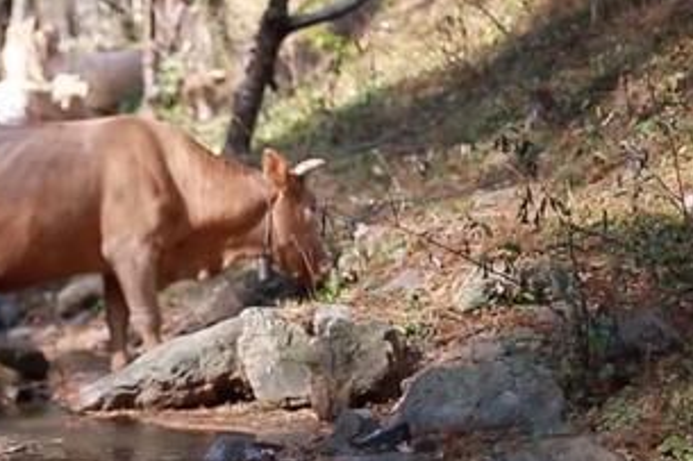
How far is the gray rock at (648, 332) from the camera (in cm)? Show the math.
Endpoints: (608, 345), (680, 338)
Physical span ≈ 33.5 cm
Apparent span = √((680 − 608)² + (345 − 338)²) = 72 px
Focal length ≈ 1790 px
Distance = focal length × physical span ÷ apparent span = 1790 × 33.5 ÷ 72 = 832.8 cm
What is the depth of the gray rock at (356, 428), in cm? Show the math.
Endpoints: (329, 449), (369, 410)
Physical span ≈ 27.8 cm
Apparent span = √((369 − 329)² + (449 − 410)²) = 56 px
Distance = focal length × physical span ÷ apparent span = 1790 × 27.8 ÷ 56 = 888.6 cm
